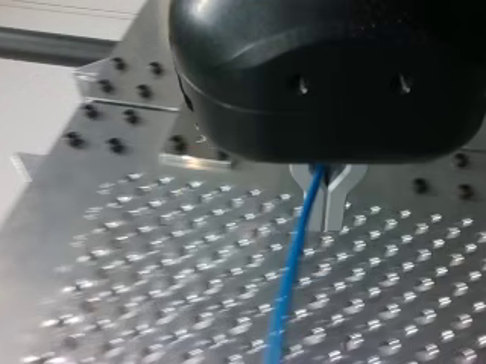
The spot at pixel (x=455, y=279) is 0 mm above the table.
